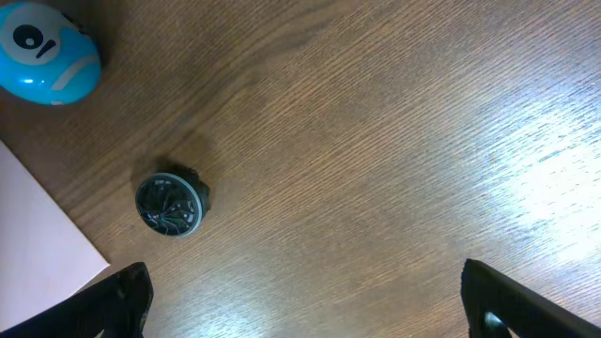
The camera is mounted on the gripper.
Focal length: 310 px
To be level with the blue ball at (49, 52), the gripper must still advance 11 centimetres.
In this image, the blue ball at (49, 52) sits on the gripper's left.
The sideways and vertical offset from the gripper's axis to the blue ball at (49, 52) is 14 centimetres to the left and 6 centimetres up.
